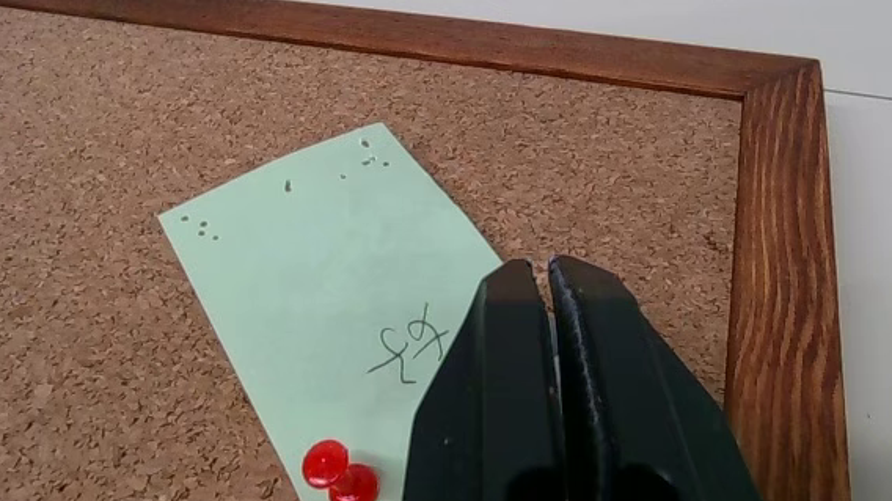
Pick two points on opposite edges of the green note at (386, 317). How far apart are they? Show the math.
True span ~ 5.1 cm
Edge pixels: (245, 388), (498, 262)
Apparent span = sqrt((498 - 245)**2 + (388 - 262)**2) = 283 px
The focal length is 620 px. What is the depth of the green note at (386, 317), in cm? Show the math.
Depth = focal length * true span / apparent span = 620 * 5.1 / 283 = 11.2 cm
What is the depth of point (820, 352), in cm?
10.3
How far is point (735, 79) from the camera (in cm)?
15.0
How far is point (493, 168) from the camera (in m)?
0.14
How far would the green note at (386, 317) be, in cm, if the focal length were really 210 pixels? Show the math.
Depth = focal length * true span / apparent span = 210 * 5.1 / 283 = 3.8 cm
